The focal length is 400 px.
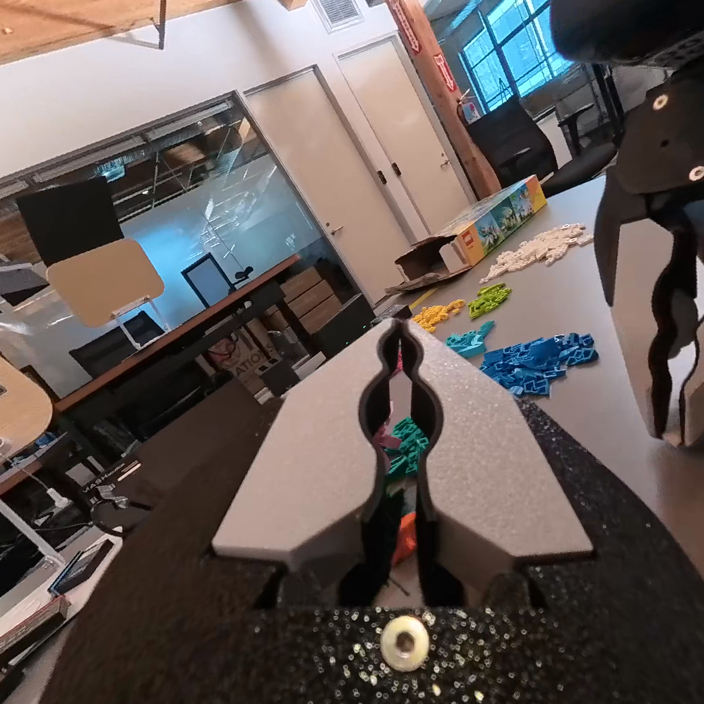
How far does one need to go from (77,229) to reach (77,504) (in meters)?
1.144

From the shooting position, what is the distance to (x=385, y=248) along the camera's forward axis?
4767 mm

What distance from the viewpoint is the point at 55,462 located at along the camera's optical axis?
170.6cm

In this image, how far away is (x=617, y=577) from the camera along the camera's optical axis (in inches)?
2.16

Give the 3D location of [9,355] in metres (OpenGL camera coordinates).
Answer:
(-2.436, -0.039, -3.293)

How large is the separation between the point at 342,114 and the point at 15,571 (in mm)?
4581

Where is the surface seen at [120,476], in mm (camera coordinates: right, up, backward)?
(-315, -176, -607)

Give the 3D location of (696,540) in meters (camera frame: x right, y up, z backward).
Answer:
(0.128, -0.070, -0.131)

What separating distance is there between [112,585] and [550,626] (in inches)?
2.43

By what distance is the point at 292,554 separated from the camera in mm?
64

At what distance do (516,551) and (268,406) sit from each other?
0.061 metres

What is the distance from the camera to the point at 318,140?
4441 millimetres

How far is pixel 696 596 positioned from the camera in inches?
2.02

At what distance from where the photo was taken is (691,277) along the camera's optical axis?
0.572ft

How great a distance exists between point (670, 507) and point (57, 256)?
177.3 cm

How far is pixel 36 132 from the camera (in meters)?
3.424

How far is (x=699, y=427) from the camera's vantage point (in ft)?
0.495

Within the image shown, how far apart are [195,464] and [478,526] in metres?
0.629
